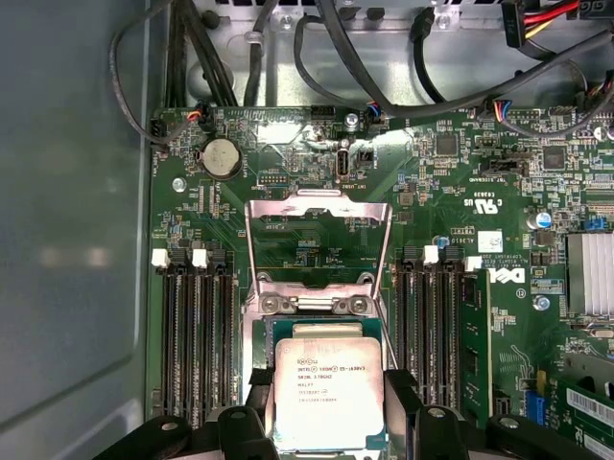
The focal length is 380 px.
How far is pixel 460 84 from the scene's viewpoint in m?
0.222

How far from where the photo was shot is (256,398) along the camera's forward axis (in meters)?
0.120

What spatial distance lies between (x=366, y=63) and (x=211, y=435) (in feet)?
0.681

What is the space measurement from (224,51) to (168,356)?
18.1 centimetres

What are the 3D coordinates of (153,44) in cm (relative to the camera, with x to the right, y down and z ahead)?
(-8.6, -10.8, 21.2)

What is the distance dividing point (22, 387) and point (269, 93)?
183 mm

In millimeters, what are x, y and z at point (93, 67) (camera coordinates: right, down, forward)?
(-91, -71, 160)

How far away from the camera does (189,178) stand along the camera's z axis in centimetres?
20.9

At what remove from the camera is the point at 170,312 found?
0.201m

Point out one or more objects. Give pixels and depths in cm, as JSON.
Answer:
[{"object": "round silver coin battery", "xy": [223, 158], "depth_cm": 20.3}]

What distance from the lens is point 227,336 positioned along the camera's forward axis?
20.1 cm

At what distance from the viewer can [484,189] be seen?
0.672ft

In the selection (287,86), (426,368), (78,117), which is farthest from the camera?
(287,86)

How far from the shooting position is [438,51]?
224 mm

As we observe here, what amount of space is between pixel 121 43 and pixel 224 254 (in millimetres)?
113

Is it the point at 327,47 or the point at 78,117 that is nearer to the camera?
the point at 78,117

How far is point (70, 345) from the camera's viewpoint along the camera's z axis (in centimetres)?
14.5

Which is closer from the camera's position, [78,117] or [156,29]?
[78,117]
